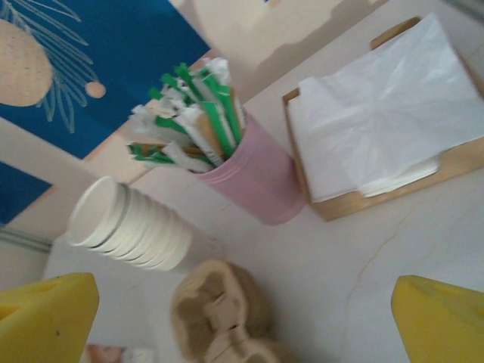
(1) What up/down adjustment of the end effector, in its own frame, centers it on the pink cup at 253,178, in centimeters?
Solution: Shift 8 centimeters down.
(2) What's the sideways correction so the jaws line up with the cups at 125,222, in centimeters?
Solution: Probably 13 centimeters to the left.
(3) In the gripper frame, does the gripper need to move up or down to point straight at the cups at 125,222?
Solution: To aim directly at the cups at 125,222, the end effector must shift, in its own frame, down.
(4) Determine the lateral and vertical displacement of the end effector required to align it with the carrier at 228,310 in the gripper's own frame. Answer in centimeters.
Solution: Shift 2 centimeters to the left and 23 centimeters down.
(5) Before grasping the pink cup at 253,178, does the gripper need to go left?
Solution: No.
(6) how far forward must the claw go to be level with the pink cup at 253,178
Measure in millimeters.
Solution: Roughly 248 millimeters ahead of the tips.
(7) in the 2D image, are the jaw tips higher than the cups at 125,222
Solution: No.
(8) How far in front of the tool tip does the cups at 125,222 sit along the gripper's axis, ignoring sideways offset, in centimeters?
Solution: 20 centimeters along the approach axis.
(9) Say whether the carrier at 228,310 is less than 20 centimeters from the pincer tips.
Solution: No.
